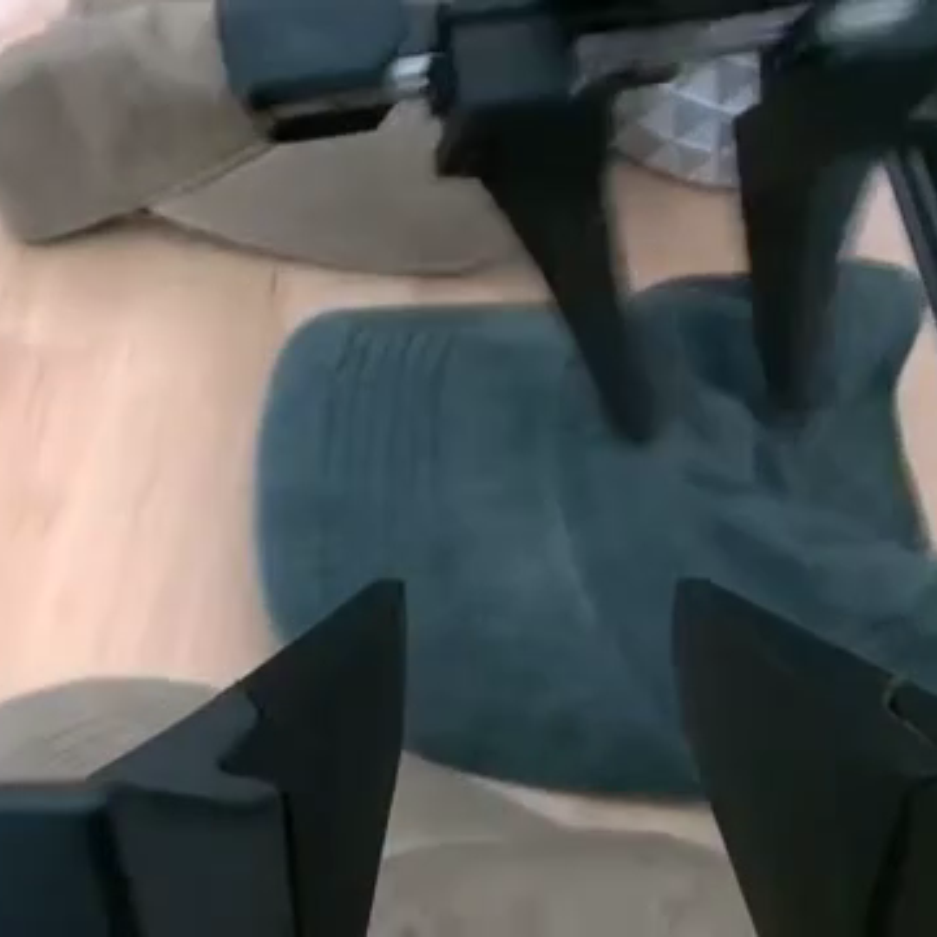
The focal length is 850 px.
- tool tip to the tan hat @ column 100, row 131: 218 mm
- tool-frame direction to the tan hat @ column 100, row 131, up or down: up
